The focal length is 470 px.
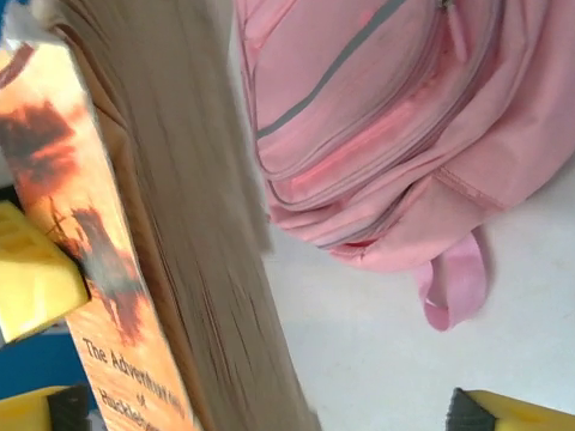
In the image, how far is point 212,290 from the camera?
0.136m

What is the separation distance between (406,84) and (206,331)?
20.8 cm

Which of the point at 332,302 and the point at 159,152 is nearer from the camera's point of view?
the point at 159,152

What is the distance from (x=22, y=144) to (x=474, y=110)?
0.216m

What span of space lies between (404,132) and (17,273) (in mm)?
227

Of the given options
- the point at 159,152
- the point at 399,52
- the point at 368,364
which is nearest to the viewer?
the point at 159,152

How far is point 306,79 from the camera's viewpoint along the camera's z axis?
15.29 inches

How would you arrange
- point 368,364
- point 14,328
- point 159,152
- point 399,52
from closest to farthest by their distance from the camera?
1. point 159,152
2. point 14,328
3. point 399,52
4. point 368,364

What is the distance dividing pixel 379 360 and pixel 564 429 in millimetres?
336

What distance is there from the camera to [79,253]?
0.150 meters

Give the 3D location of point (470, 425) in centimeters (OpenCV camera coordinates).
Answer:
(3.4, 3.9, 8.8)

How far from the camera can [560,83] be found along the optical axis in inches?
8.96

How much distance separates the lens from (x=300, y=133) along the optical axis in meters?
0.386

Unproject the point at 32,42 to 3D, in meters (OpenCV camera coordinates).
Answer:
(-0.066, -0.045, 0.120)

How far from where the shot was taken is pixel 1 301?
0.156m

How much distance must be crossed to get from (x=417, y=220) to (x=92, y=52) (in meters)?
0.220

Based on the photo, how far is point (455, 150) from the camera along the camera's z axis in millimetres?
263

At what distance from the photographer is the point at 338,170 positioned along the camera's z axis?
35.2 centimetres

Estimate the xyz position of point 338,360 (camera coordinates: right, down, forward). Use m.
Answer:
(0.049, 0.139, 0.446)

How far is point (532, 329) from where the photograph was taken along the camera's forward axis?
0.282m

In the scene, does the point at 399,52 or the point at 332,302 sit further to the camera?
the point at 332,302

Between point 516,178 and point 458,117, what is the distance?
45 millimetres

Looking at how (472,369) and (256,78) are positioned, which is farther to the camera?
(256,78)
